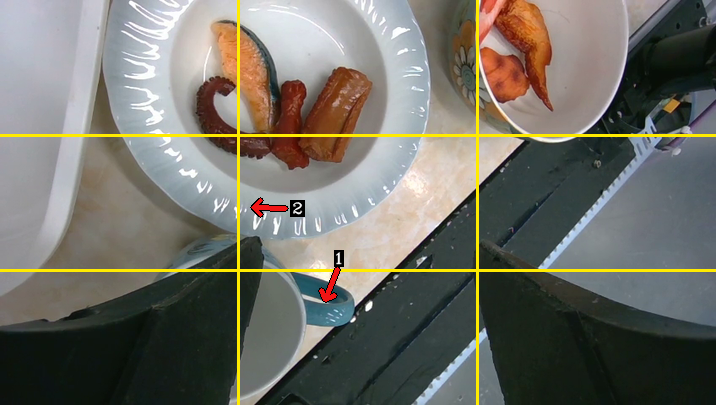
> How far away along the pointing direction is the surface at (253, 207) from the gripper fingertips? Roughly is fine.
~0.07 meters
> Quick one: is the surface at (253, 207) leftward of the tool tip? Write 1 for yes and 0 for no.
1
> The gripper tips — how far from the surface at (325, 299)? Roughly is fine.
~0.10 meters
